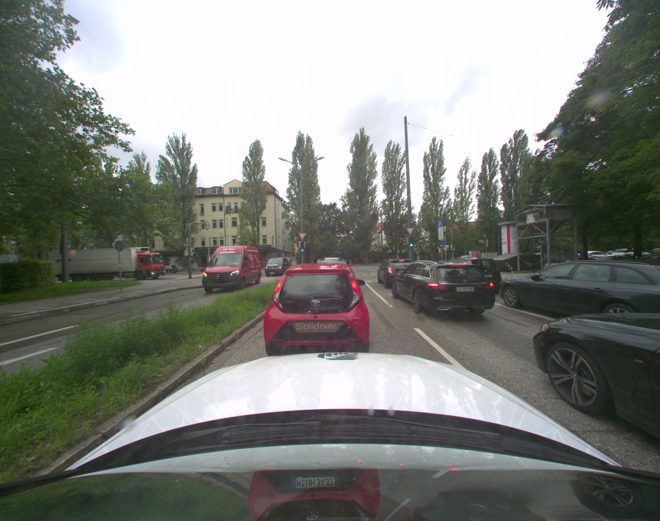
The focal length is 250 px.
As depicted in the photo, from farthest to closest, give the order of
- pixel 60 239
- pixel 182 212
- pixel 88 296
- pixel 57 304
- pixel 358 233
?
1. pixel 182 212
2. pixel 358 233
3. pixel 60 239
4. pixel 88 296
5. pixel 57 304

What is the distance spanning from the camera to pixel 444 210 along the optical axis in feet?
191

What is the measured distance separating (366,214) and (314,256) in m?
14.4

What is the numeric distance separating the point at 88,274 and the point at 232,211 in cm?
3497

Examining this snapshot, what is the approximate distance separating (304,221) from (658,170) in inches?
1790

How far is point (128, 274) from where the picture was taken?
2718 cm

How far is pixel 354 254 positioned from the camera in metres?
60.8

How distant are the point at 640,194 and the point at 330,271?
16.0m

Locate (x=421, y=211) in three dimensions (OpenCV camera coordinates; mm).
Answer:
(20590, -11188, 58591)

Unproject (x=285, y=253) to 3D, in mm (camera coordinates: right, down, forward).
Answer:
(-14929, -1551, 74279)

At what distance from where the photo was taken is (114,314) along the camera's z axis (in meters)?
8.17

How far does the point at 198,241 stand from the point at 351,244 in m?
37.3

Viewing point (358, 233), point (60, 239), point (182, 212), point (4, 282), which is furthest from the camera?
point (182, 212)

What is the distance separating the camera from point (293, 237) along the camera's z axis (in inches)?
2232

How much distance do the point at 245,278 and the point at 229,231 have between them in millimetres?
49865

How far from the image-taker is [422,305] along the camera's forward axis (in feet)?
21.6

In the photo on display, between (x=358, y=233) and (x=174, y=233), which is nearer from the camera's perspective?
(x=174, y=233)

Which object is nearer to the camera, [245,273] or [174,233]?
[245,273]

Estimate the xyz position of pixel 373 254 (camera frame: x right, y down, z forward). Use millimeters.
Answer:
(9277, -1159, 59226)

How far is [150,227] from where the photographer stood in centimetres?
1547

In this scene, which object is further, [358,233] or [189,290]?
[358,233]

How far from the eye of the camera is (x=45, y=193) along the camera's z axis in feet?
37.9

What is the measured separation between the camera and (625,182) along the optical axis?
1153 centimetres
